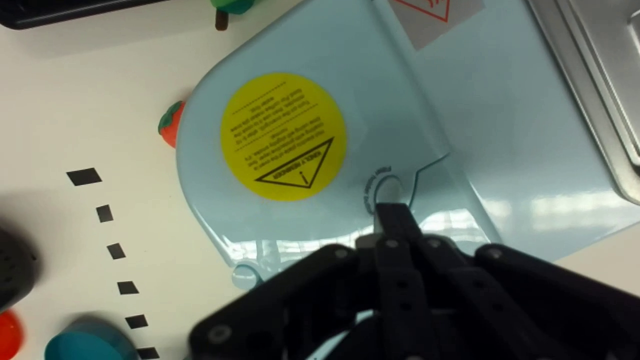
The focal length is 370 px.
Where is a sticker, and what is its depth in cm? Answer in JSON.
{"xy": [283, 136], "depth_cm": 18.4}
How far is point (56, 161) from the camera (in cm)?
43.0
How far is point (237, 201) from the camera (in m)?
0.20
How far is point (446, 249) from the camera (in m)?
0.12
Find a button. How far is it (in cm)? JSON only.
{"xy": [389, 188], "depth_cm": 18.4}
